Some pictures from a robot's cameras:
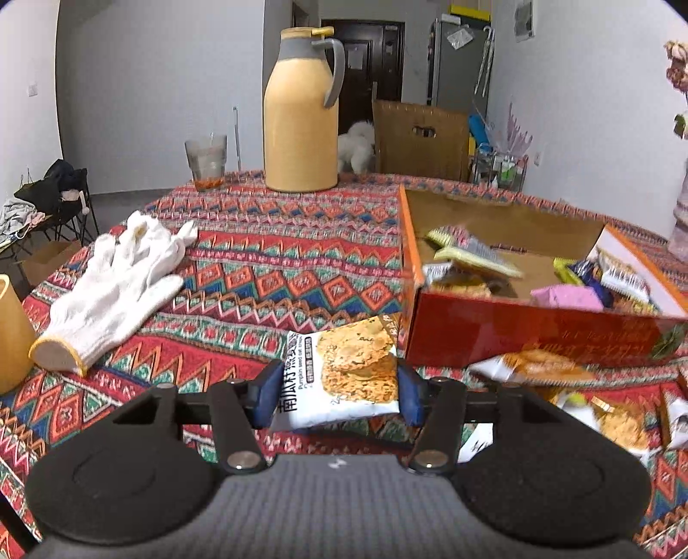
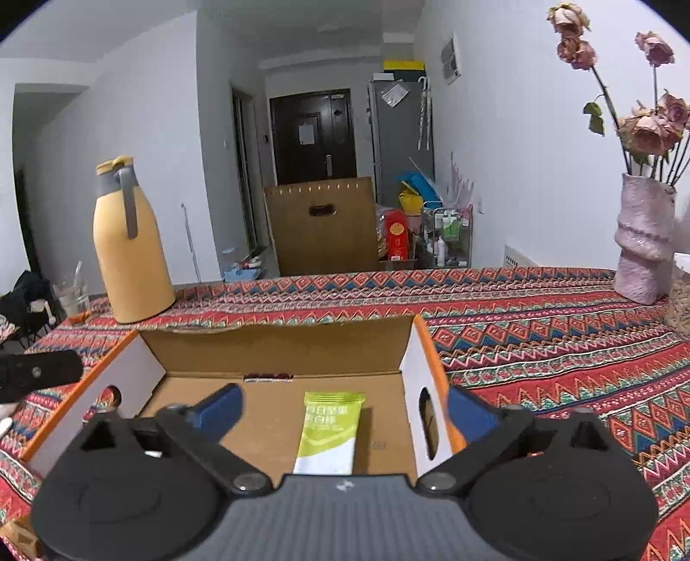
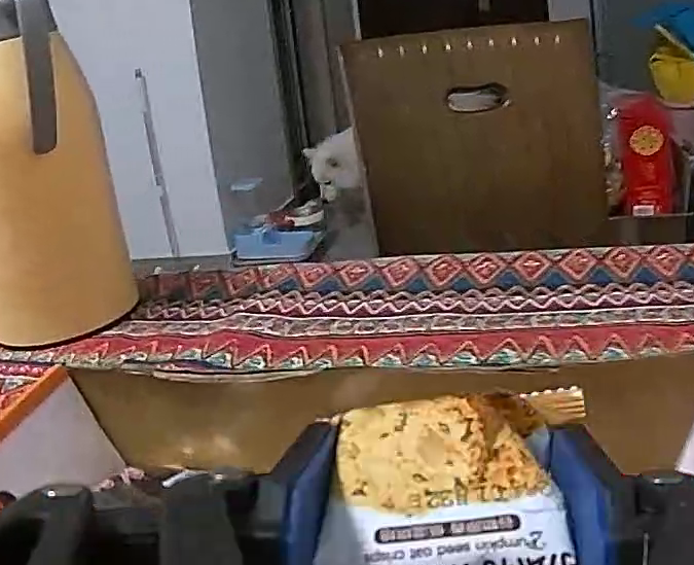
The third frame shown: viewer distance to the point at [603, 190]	112.4 centimetres
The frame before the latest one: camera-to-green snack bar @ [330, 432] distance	23.9 centimetres
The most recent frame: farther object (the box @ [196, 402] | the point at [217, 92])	The point at [217, 92]
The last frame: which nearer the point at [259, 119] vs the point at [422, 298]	The point at [422, 298]
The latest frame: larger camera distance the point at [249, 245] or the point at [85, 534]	The point at [249, 245]
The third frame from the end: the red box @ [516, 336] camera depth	19.9 centimetres
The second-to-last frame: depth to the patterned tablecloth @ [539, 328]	38.5 centimetres
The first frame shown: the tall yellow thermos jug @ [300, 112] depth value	47.9 centimetres
